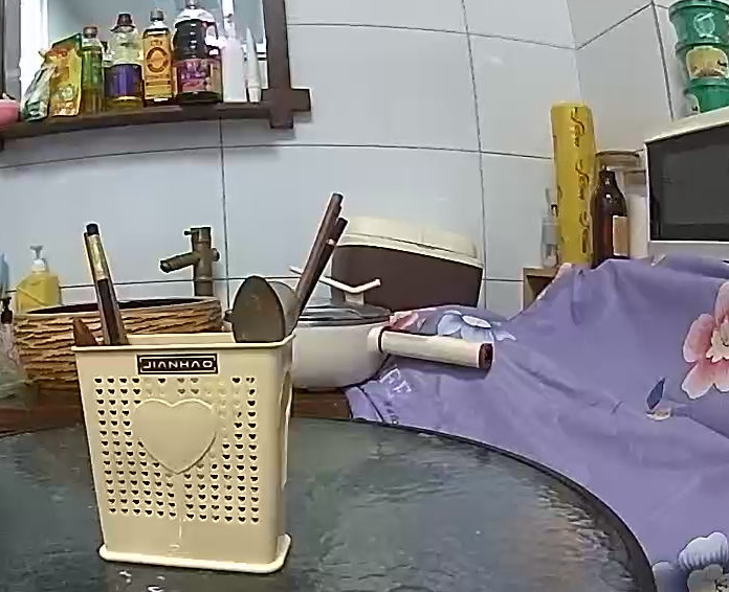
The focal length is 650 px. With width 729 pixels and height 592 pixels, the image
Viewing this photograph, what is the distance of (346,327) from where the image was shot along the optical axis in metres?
1.00

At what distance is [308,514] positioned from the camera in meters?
0.52

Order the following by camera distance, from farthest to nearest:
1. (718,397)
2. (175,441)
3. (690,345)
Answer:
(690,345)
(718,397)
(175,441)

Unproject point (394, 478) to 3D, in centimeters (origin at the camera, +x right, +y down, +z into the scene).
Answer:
(3.3, 17.8, 62.3)

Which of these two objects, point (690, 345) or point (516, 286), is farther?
point (516, 286)

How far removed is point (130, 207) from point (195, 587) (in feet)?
3.76

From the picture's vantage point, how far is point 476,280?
1.28m

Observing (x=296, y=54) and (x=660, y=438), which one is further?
(x=296, y=54)

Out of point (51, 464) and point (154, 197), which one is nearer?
point (51, 464)

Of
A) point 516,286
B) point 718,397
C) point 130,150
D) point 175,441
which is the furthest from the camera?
point 516,286

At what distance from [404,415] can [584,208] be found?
0.68m

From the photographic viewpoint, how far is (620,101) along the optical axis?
1.37m

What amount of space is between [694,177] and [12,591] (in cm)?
113.1

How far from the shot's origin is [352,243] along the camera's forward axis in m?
1.24

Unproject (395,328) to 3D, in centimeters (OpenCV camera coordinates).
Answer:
(5.0, 5.1, 103.7)

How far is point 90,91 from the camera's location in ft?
4.18

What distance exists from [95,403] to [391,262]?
0.86 metres

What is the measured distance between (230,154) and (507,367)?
0.80 metres

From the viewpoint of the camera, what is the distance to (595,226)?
123.9 centimetres

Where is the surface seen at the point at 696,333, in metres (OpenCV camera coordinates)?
(0.493, 0.028, 0.859)

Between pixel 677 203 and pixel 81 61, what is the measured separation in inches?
47.90

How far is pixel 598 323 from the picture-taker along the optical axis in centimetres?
109.7

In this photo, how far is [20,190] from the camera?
4.340ft
